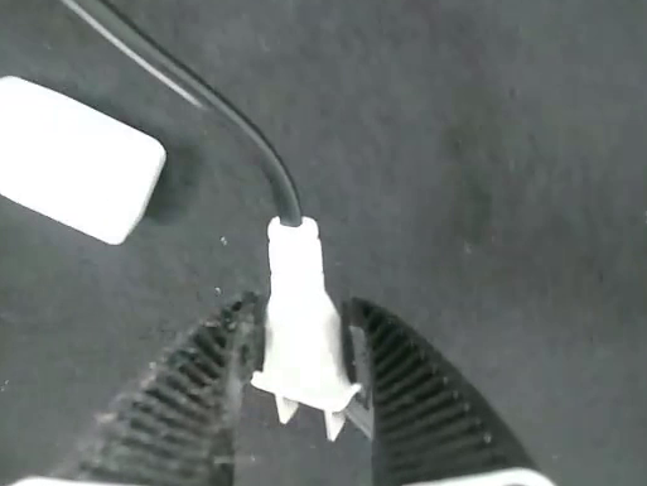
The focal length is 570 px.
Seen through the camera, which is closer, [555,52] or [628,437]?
[555,52]

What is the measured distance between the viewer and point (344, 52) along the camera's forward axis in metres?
0.161

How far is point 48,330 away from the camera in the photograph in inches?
8.26

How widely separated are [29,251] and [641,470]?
24.8 cm

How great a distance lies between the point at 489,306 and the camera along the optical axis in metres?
0.198

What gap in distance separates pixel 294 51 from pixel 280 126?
0.88 inches

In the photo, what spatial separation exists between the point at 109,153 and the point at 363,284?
0.091m

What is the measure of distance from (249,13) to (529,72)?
3.15 inches

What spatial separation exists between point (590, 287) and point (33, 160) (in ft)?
0.588

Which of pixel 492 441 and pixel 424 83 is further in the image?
pixel 424 83

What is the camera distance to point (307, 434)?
22.9cm

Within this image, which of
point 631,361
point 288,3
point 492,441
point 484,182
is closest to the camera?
point 492,441

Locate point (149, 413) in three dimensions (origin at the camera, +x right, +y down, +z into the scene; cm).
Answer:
(-2.8, 2.8, 9.4)

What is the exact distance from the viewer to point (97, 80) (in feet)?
0.547

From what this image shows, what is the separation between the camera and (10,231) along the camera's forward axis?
191 mm

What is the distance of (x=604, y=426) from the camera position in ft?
0.730

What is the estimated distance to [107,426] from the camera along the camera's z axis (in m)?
0.090

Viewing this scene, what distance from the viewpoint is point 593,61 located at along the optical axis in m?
0.159

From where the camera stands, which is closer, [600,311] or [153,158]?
[153,158]

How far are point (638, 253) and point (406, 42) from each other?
104mm

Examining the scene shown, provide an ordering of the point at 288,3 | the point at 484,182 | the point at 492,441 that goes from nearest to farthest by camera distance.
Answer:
the point at 492,441, the point at 288,3, the point at 484,182

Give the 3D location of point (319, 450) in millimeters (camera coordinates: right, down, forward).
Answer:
(-1, 84, 233)

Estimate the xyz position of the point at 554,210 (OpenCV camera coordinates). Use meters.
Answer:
(0.073, -0.010, 0.181)
